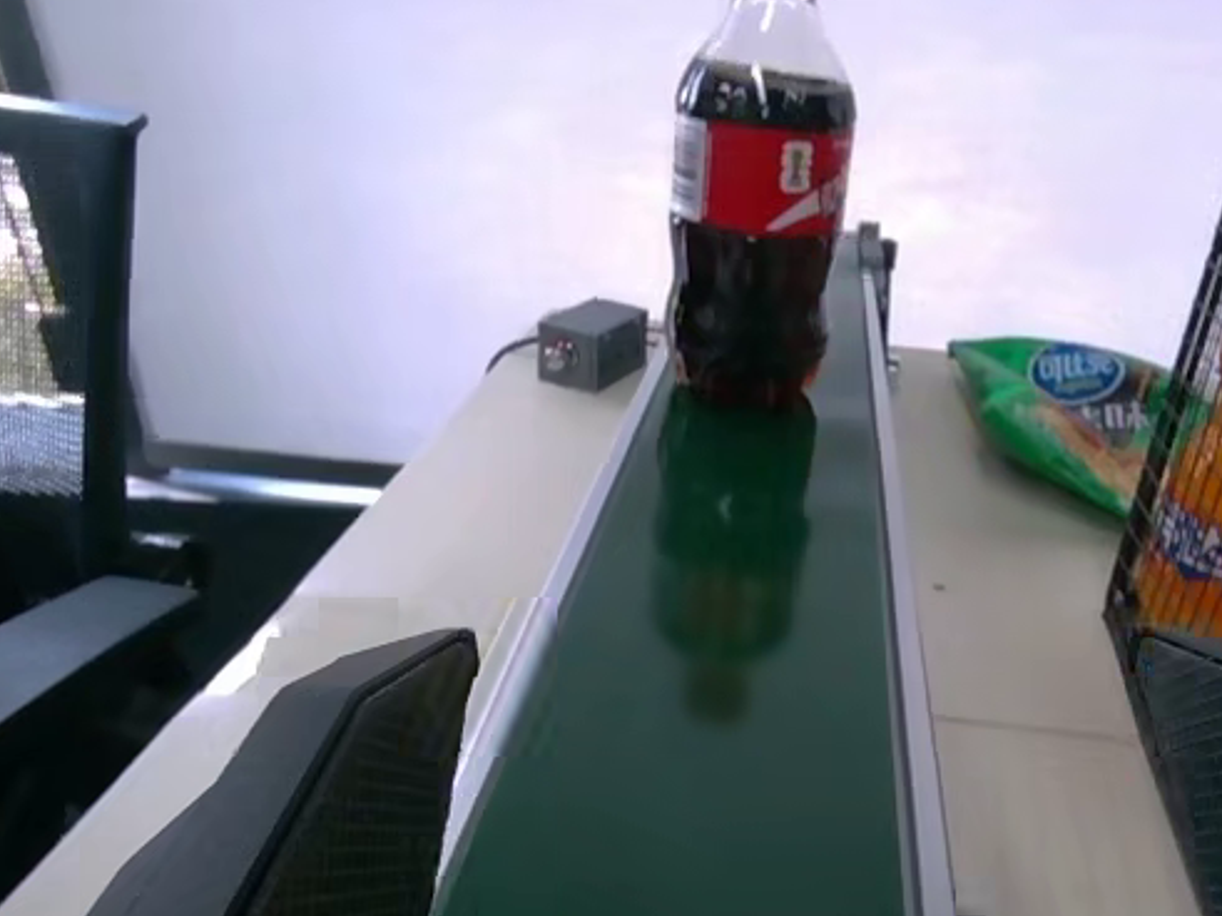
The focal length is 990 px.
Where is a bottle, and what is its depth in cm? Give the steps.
Pixel: (762, 135)
Edge pixels: (675, 175), (843, 186)
Apparent size = √((843 − 675)² + (186 − 175)²) = 168 px
Physical size ≈ 5.7 cm
Depth = focal length × physical size ÷ apparent size = 990 × 5.7 ÷ 168 = 33.6 cm
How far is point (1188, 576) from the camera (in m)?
0.34
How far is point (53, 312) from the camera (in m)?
0.70
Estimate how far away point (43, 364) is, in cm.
71.2
